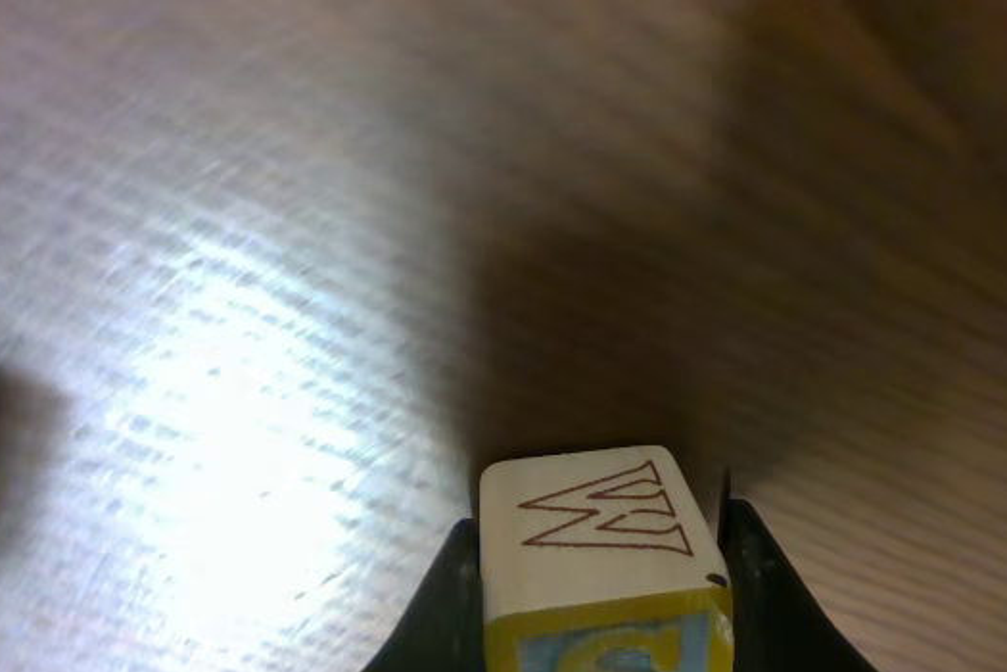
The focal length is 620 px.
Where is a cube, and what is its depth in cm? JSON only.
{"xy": [608, 603], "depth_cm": 7.1}
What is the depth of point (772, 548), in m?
0.076
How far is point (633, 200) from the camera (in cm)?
8.8
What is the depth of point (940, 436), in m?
0.110
